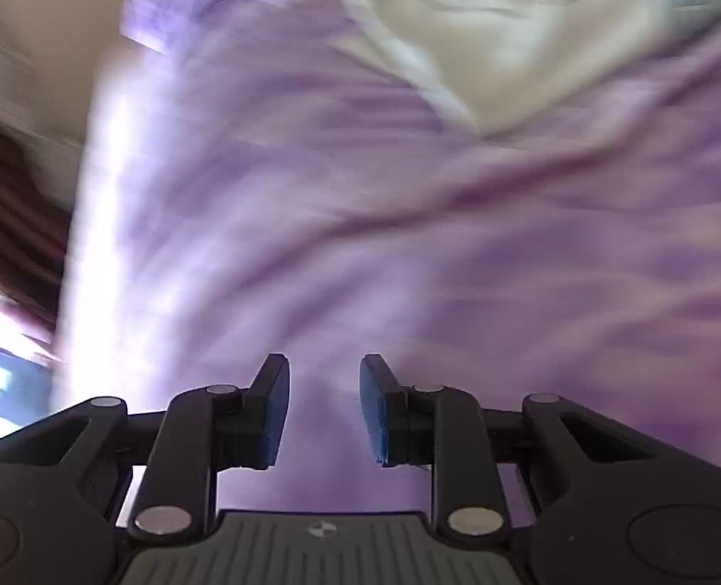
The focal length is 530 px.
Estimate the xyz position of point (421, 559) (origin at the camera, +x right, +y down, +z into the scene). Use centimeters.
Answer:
(0.8, 3.2, 5.8)

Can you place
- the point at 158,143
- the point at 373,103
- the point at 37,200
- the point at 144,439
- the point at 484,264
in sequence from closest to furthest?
the point at 144,439 → the point at 484,264 → the point at 373,103 → the point at 158,143 → the point at 37,200

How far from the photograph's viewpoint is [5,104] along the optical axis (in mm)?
1440

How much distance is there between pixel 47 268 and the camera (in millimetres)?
1352

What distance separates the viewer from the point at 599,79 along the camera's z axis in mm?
276

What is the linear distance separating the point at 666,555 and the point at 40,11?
208.3 cm

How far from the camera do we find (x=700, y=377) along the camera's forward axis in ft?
0.455

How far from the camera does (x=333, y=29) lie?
46.0cm

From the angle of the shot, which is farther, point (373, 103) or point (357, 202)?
point (373, 103)

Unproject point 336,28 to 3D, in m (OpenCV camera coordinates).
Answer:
(-0.020, -0.251, 0.461)

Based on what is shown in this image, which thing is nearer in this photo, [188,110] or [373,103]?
[373,103]

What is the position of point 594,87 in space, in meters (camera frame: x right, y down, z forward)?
(0.140, -0.117, 0.274)

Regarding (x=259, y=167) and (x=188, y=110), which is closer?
(x=259, y=167)

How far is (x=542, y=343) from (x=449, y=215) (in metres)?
0.088

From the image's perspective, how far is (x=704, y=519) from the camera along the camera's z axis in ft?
0.186

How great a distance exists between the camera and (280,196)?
29.5cm

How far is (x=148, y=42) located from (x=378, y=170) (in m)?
0.737

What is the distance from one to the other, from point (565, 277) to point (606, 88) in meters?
0.157

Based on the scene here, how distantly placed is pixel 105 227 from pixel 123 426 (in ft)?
1.320

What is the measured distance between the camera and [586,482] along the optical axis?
2.71 inches

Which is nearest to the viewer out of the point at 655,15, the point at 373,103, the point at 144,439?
the point at 144,439

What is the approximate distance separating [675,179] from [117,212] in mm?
417

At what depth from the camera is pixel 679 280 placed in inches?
6.53
